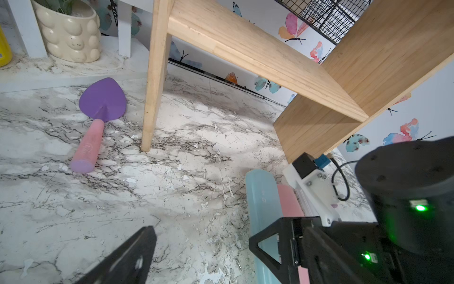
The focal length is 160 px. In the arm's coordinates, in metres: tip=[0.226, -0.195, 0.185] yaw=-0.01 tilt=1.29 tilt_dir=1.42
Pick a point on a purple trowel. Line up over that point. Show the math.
Purple trowel: at (103, 98)
Spot straight below the gripper: (168, 277)
Offset right in the image ≈ -0.194 m
Offset up in the image ≈ 0.247 m
Image right, in the arm's axes = (cos(yaw), sin(yaw)) = (cos(-0.01), sin(-0.01)) = (1.000, -0.010)
Image up, in the arm's axes = (-sin(yaw), cos(yaw)) = (0.010, 1.000)
Move = offset right × image right + offset up × image up = -0.194 × (1.000, -0.010) + 0.247 × (0.010, 1.000) = (-0.192, 0.249) m
Goal = tip + move = (0.226, -0.195) + (-0.192, 0.249) = (0.034, 0.054) m
Distance to move = √((-0.192)² + 0.249²) = 0.314 m
Already lined up (within 0.02 m)? 0.314 ≥ 0.02, so no
